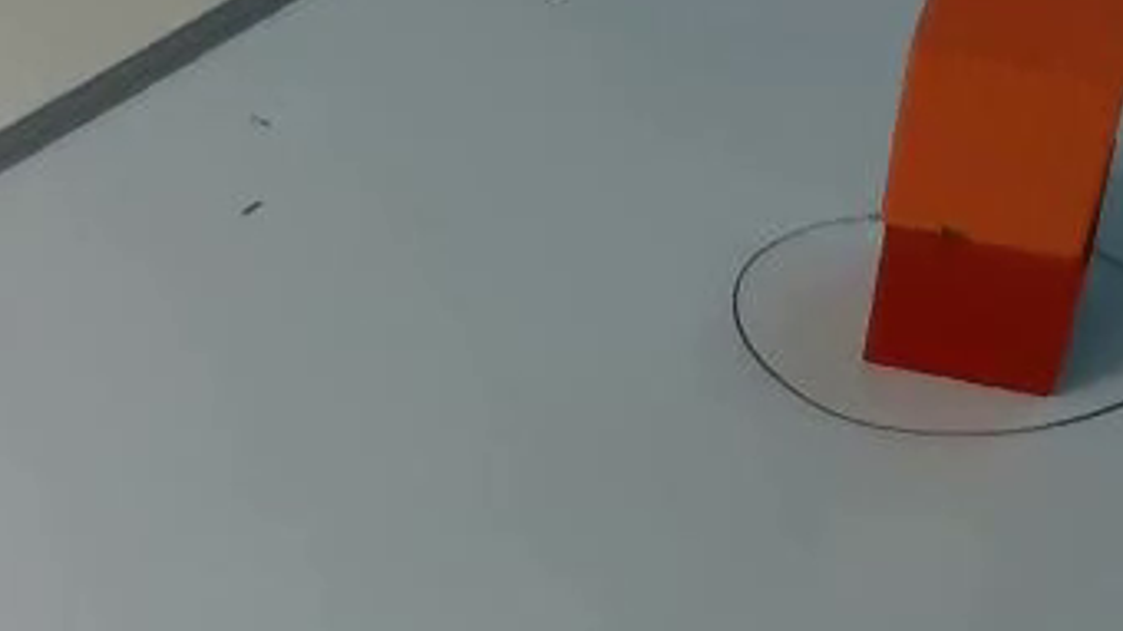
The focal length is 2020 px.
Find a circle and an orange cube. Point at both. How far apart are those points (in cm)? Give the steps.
Circle: pixel (800, 295), depth ≈ 56.3 cm
Orange cube: pixel (1022, 57), depth ≈ 46.1 cm
Difference in the image plane ≈ 5.2 cm
Depth difference = 56.3 - 46.1 = 10.2 cm
Total distance = √(difference in the image plane² + depth difference²) = √(5.2² + 10.2²) = 11.4 cm
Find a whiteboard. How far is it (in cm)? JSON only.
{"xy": [259, 596], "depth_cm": 50.6}
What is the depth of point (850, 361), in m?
0.54
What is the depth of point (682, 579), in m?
0.50
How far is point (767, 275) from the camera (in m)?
0.57
